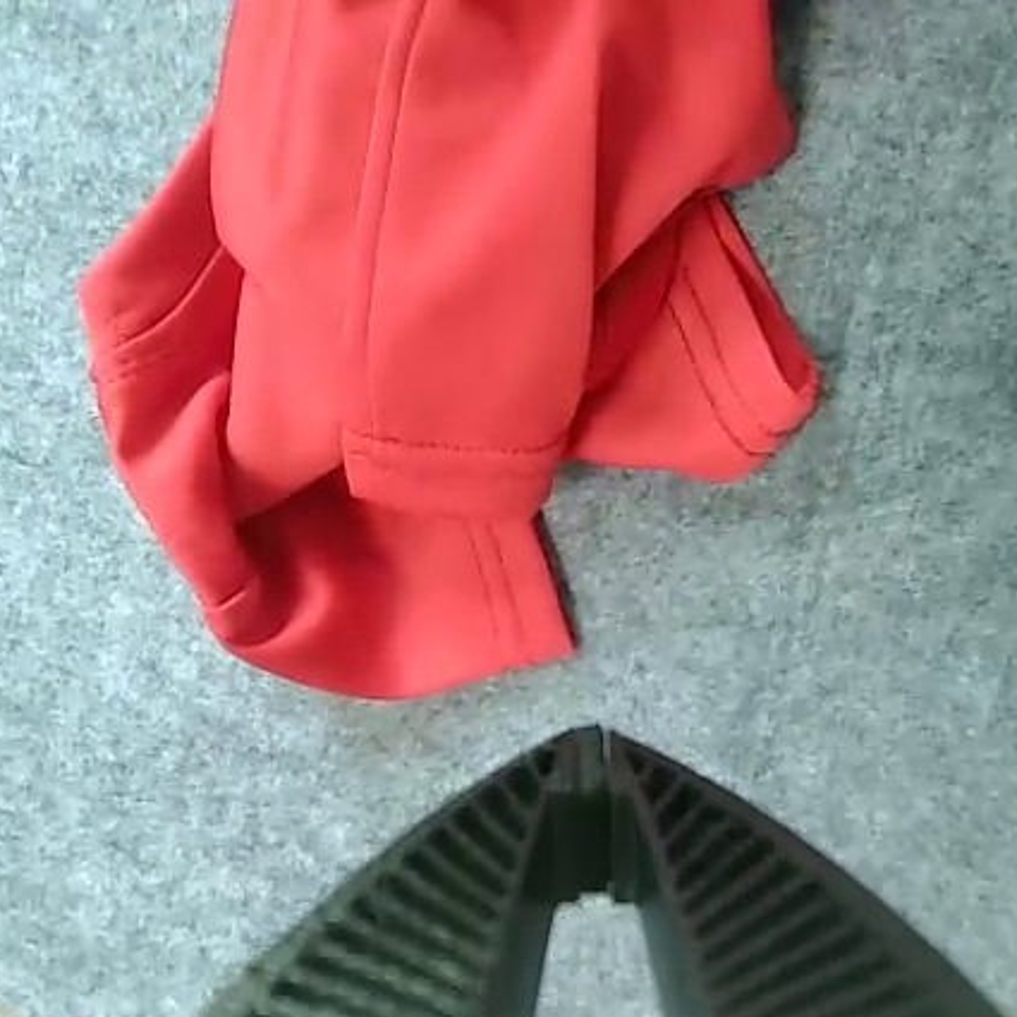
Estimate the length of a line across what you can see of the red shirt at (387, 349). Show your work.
Real span ≈ 15.5 cm
Edges: (89, 349), (807, 349)
Span in pixels = 807 - 89 = 718 px
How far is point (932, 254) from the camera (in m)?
0.246
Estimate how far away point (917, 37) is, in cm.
24.1
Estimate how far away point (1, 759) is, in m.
0.308
